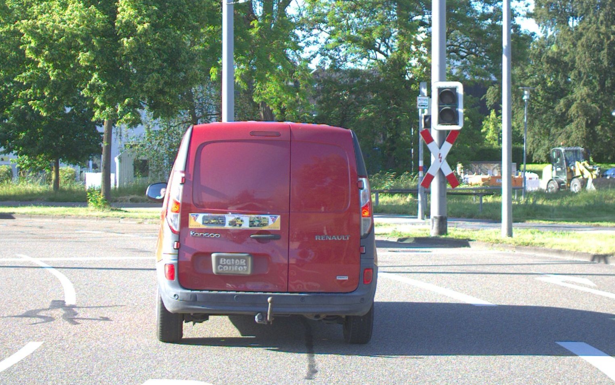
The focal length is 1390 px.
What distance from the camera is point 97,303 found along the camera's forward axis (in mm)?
14174

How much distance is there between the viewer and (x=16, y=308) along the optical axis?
1361 cm

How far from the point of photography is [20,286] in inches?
628

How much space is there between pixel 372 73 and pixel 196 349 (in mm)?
45560

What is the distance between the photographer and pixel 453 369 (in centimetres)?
1004

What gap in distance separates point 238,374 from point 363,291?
127 centimetres

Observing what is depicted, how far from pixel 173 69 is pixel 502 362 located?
30.8m

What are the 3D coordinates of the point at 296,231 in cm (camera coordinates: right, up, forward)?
(-9, -29, 1028)

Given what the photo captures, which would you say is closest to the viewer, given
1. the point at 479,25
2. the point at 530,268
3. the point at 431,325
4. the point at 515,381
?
the point at 515,381

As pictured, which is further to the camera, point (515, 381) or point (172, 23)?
point (172, 23)

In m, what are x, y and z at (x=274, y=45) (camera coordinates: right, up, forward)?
(-1.06, 4.65, 44.27)

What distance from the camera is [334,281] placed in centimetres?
1031

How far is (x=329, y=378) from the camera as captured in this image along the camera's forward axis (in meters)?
9.69

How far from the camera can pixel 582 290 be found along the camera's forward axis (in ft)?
55.3

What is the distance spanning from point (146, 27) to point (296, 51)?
26.6ft

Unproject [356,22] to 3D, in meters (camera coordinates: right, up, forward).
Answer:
(1.96, 6.74, 55.37)

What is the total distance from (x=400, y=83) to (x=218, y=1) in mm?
16076

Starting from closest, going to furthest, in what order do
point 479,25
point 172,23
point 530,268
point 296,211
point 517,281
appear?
1. point 296,211
2. point 517,281
3. point 530,268
4. point 172,23
5. point 479,25

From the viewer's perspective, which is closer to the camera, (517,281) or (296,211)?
(296,211)

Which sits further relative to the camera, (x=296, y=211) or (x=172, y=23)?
(x=172, y=23)

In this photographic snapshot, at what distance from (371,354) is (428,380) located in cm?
119

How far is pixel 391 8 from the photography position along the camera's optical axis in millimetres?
57233

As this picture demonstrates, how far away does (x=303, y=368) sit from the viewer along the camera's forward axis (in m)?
9.96
